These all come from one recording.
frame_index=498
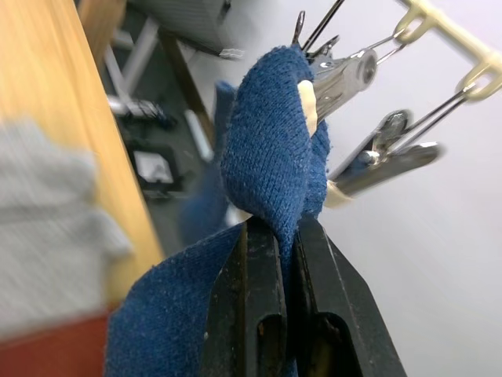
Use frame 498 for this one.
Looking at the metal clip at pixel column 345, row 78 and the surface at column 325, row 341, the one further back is the metal clip at pixel column 345, row 78.
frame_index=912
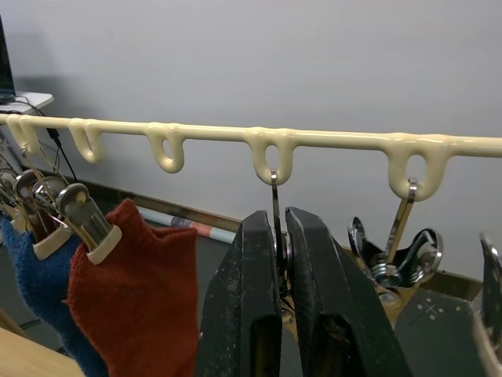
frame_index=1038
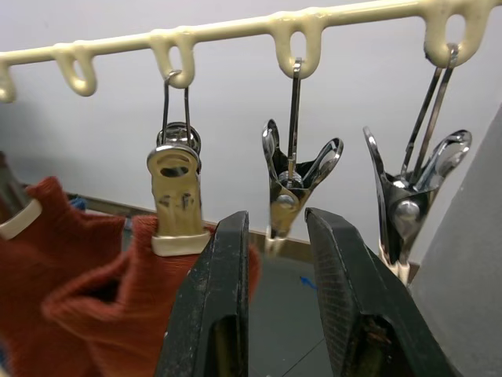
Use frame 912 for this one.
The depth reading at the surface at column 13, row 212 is 146 mm.
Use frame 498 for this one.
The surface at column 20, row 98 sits 263 mm from the camera.
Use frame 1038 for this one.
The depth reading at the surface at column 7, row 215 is 152 mm.
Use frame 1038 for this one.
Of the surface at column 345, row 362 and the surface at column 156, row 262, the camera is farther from the surface at column 156, row 262.
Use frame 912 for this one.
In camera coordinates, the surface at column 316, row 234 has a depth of 79 mm.
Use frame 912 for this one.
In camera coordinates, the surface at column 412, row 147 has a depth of 98 mm.
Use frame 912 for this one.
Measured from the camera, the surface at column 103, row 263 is 142 mm away.
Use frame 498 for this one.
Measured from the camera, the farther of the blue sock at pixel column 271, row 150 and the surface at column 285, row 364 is the blue sock at pixel column 271, row 150.
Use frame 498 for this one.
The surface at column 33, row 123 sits 255 mm from the camera.
